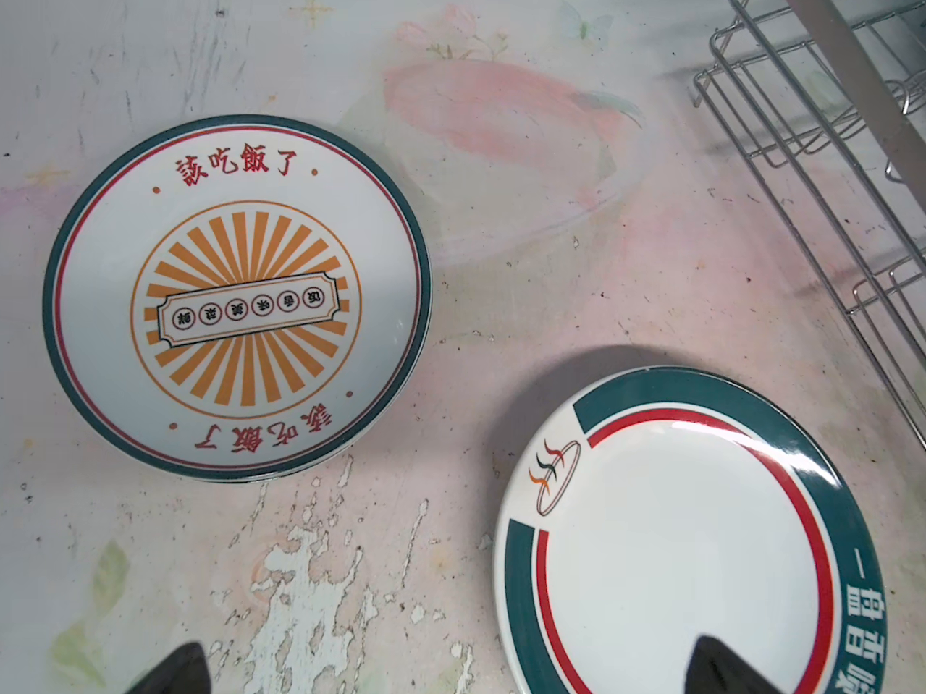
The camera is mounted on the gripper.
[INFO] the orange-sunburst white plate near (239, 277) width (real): 181 mm
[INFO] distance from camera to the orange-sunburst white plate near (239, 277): 252 mm
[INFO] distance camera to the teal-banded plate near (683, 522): 271 mm
